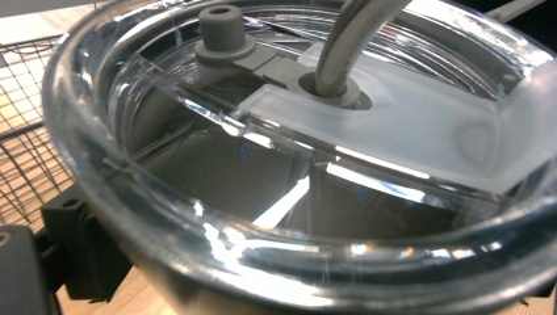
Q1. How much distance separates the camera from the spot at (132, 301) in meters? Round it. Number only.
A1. 0.18

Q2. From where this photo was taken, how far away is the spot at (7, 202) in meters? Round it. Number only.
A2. 0.22

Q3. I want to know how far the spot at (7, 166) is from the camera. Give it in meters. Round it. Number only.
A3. 0.25

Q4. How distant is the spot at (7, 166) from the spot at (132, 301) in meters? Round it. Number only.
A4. 0.18

